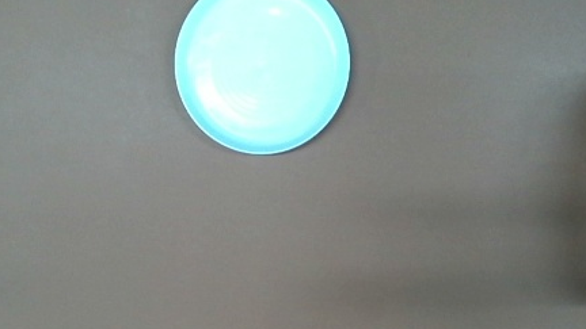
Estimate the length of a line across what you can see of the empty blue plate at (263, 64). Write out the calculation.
Actual size ≈ 18.7 cm
Edges: (174, 63), (350, 63)
Size in the image = 350 − 174 = 176 px
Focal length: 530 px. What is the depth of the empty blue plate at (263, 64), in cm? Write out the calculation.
Distance = focal length × actual size / size in the image = 530 × 18.7 / 176 = 56.3 cm
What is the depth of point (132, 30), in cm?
57.1
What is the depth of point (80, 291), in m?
0.632
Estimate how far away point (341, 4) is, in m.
0.555
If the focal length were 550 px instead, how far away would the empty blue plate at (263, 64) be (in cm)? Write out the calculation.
Distance = focal length × actual size / size in the image = 550 × 18.7 / 176 = 58.4 cm
